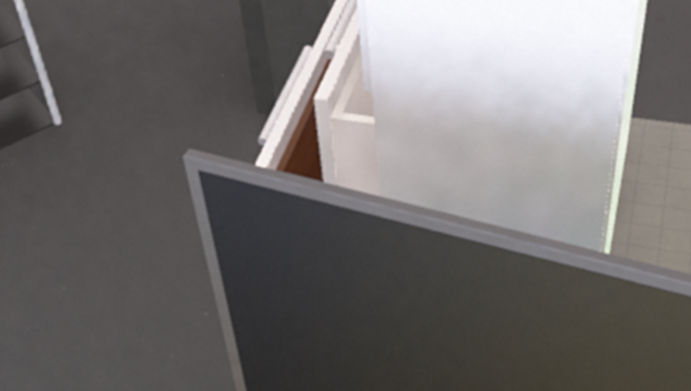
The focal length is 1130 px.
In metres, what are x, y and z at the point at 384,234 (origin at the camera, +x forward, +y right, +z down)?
(0.655, 0.023, 0.022)

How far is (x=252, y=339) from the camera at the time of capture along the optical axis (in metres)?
0.79

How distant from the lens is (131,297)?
2.35 meters

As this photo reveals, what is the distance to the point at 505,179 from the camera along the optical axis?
91.6 centimetres

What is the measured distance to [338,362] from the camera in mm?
767

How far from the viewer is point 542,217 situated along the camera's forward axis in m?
0.93

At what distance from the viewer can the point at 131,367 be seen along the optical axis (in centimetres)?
221.6

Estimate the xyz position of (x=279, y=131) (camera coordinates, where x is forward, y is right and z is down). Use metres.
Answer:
(1.099, -0.065, -0.063)

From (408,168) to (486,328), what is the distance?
0.28 meters

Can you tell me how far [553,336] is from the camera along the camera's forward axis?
65.6 centimetres

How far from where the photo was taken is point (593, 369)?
0.66 m

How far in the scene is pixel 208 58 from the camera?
2.92m

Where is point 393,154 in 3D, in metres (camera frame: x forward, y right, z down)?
(0.932, 0.040, -0.034)
